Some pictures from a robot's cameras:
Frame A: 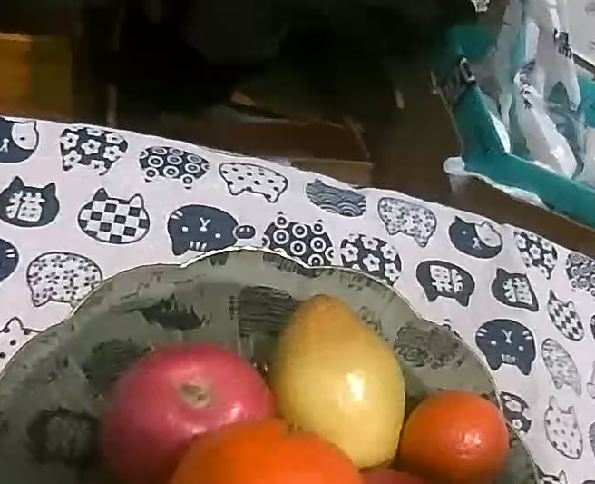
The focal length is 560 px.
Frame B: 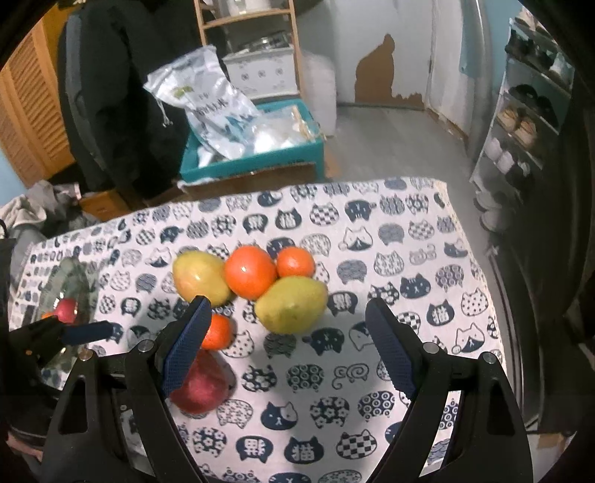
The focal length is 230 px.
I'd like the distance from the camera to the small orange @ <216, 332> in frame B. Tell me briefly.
Close to 23.2 cm.
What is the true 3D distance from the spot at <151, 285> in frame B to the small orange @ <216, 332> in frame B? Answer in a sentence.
They're about 15.4 cm apart.
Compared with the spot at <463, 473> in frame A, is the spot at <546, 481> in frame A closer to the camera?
Nope.
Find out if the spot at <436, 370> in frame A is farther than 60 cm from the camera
Nope.
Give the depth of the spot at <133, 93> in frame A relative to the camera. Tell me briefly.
82.3 cm.
